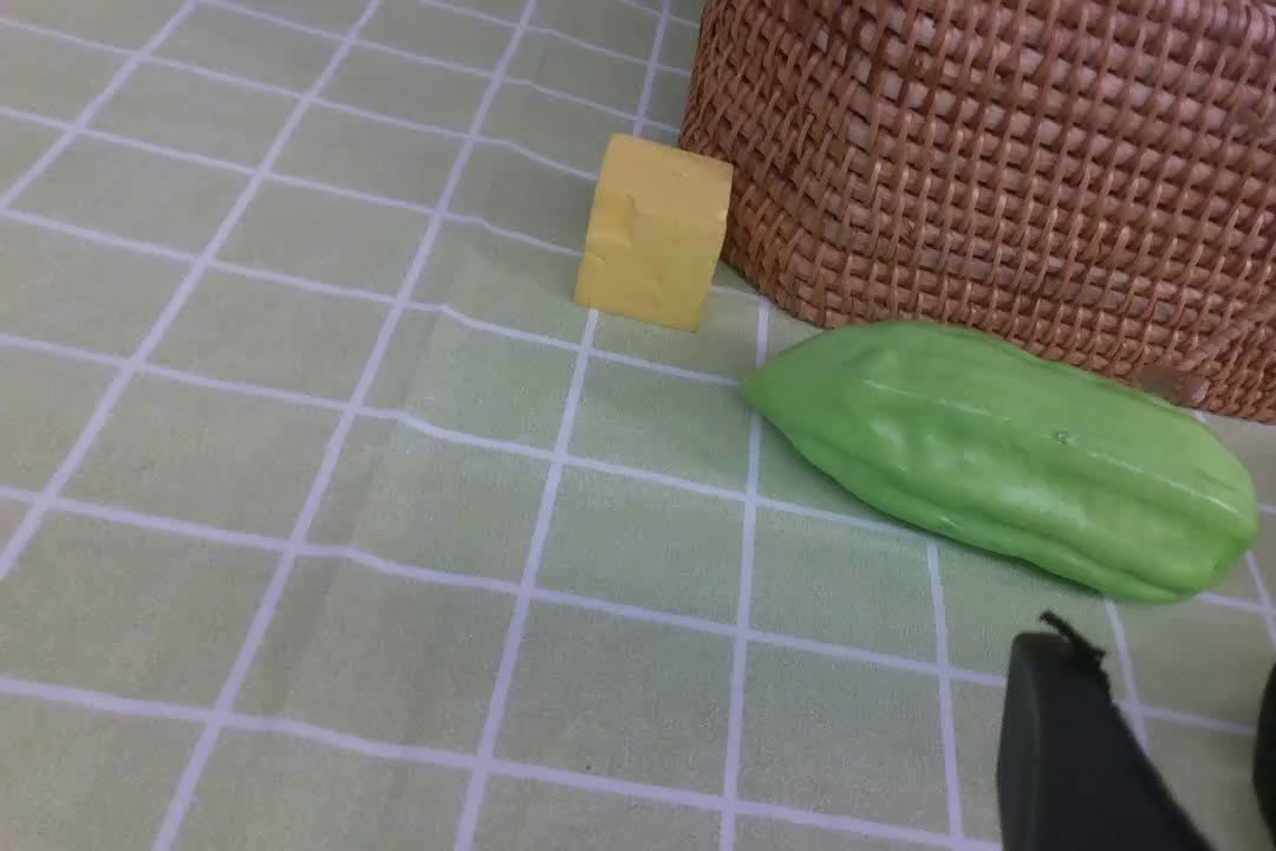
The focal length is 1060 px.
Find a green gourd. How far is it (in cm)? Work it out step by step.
Position in the image: (1004, 454)
Endpoints: (766, 363), (1254, 541)
Apparent span = sqrt((1254 - 766)**2 + (541 - 363)**2) = 519 px
True span ~ 12.2 cm
Depth = focal length * true span / apparent span = 1060 * 12.2 / 519 = 24.9 cm
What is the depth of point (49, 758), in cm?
17.5
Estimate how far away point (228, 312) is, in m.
0.251
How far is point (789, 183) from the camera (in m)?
0.289
